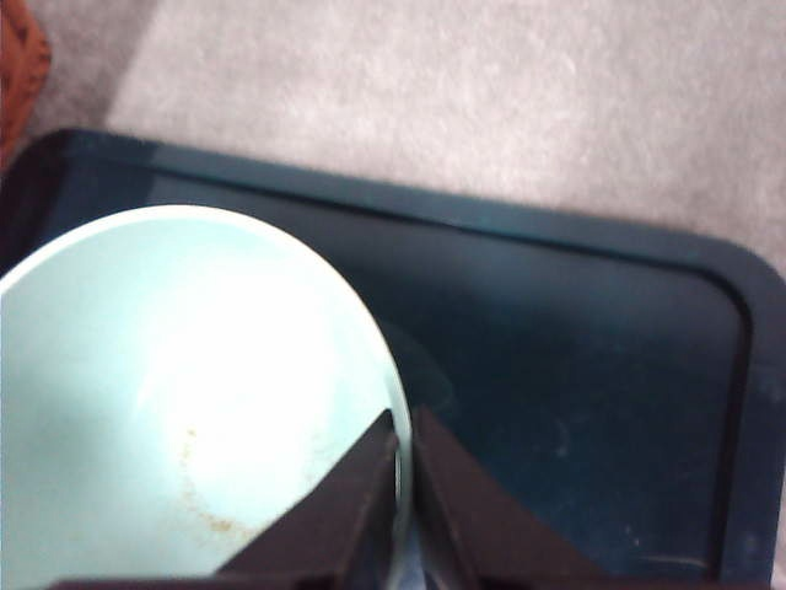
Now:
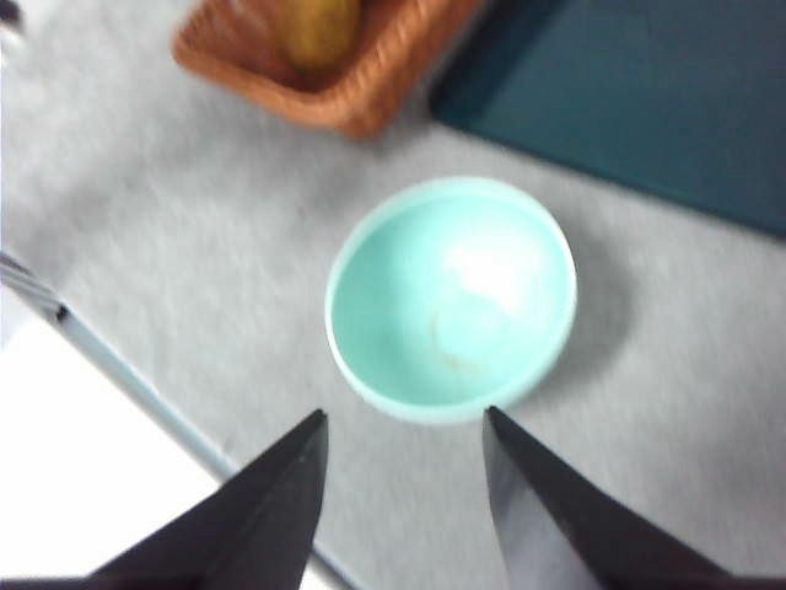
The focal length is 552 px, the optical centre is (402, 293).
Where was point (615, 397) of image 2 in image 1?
out of view
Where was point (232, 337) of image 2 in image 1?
out of view
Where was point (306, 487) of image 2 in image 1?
on the gripper
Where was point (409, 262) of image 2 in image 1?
out of view
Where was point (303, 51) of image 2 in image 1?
out of view
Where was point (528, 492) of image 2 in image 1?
on the gripper
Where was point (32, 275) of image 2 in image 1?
out of view
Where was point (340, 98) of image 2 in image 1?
out of view
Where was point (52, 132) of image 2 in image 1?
out of view
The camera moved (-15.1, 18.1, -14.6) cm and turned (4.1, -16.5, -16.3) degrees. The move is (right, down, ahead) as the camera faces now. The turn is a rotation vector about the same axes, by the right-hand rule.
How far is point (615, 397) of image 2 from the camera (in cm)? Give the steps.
Same point in image 1: out of view, so can't triangulate
Estimated depth ≈ 26.4 cm
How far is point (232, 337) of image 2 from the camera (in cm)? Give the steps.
Same point in image 1: out of view, so can't triangulate
Estimated depth ≈ 35.8 cm
